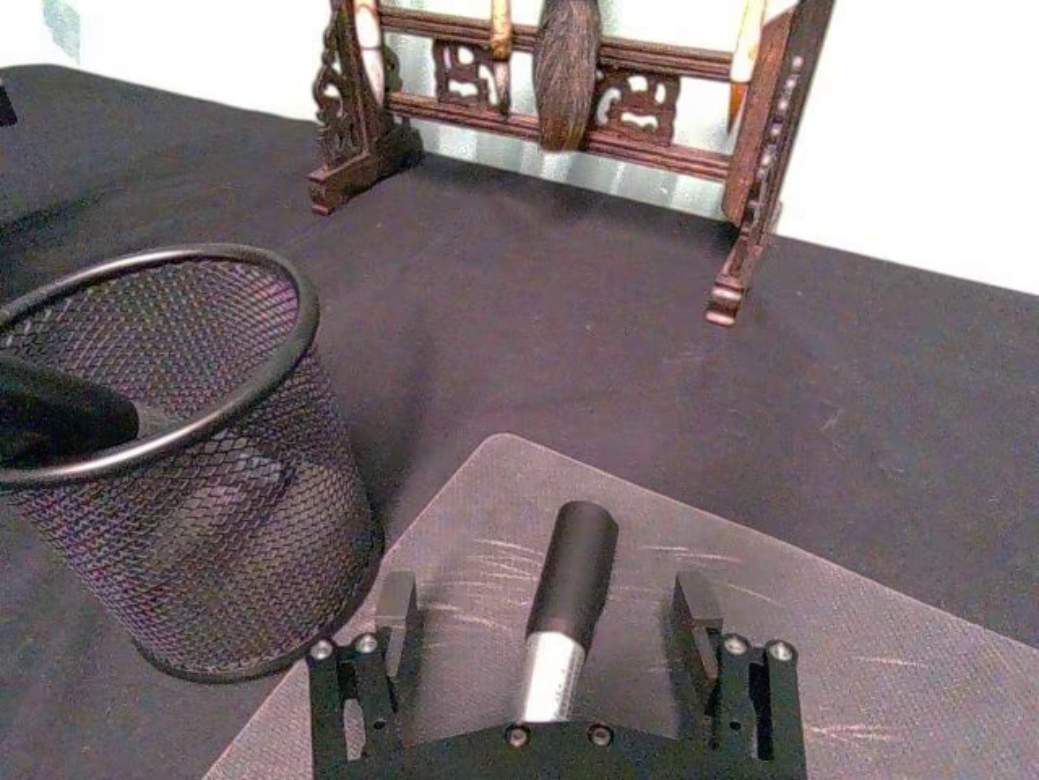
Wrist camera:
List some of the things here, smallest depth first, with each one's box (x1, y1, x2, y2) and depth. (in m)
- black handle: [0, 354, 138, 460]; 0.116 m
- black mesh pen holder: [0, 245, 383, 682]; 0.153 m
- gray mat: [206, 434, 1039, 780]; 0.181 m
- black handle: [528, 500, 619, 652]; 0.186 m
- black and silver cylinder: [518, 500, 619, 723]; 0.187 m
- calligraphy brush: [727, 0, 766, 132]; 0.263 m
- calligraphy brush: [534, 0, 601, 151]; 0.282 m
- wooden brush stand: [308, 0, 834, 327]; 0.406 m

